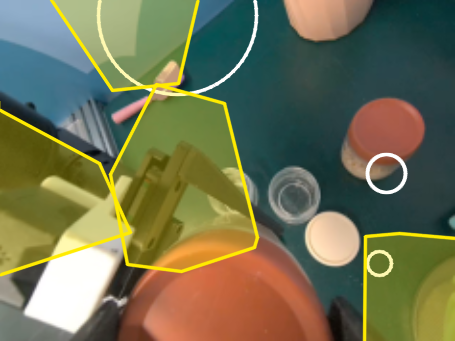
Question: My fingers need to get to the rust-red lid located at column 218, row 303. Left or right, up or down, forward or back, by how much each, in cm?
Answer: The end effector reaches the rust-red lid located at column 218, row 303 with its fingertips after moving 0 cm to the right, 2 cm up and 1 cm back.

